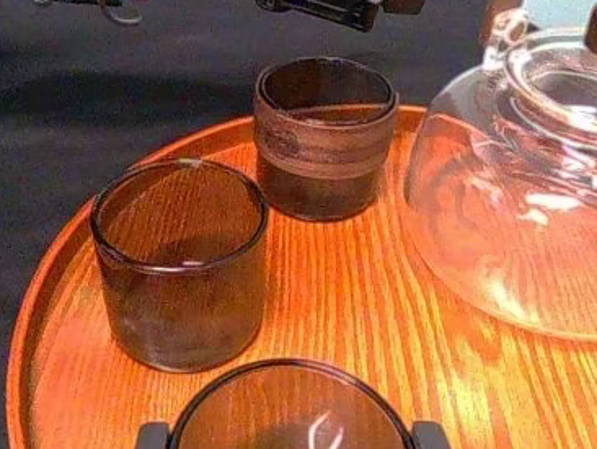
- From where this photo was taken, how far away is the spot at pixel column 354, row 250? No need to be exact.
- about 32 cm
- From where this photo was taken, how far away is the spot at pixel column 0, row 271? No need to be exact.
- about 30 cm
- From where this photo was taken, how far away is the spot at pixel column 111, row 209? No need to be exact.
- about 26 cm
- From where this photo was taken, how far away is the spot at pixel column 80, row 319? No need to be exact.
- about 27 cm
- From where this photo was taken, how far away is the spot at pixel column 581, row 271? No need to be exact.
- about 25 cm
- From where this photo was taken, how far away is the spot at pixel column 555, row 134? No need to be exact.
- about 25 cm
